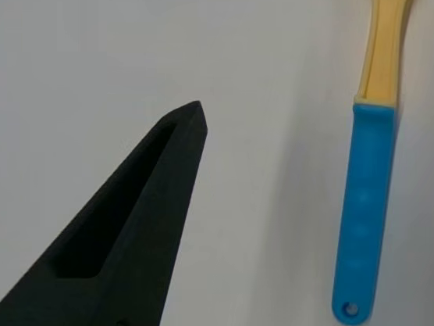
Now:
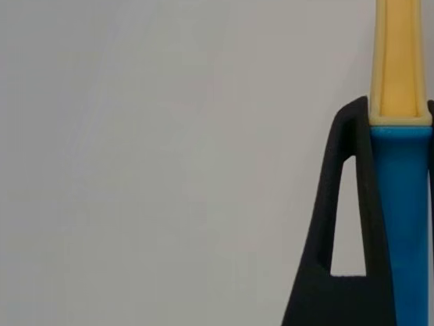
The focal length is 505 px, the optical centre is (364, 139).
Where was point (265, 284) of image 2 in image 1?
out of view
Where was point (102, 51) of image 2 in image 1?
out of view
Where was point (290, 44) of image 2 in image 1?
hidden
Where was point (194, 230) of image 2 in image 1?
out of view
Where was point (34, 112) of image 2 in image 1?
out of view
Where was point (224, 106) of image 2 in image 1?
out of view
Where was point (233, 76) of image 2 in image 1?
hidden
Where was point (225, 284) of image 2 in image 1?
out of view
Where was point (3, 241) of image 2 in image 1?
out of view
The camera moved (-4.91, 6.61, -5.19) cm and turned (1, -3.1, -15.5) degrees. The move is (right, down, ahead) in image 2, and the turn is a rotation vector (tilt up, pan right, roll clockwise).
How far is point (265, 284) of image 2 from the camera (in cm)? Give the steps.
Same point in image 1: out of view, so can't triangulate
Depth by eye ≈ 23.7 cm
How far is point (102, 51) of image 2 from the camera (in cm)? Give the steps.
Same point in image 1: out of view, so can't triangulate
Depth by eye ≈ 26.4 cm
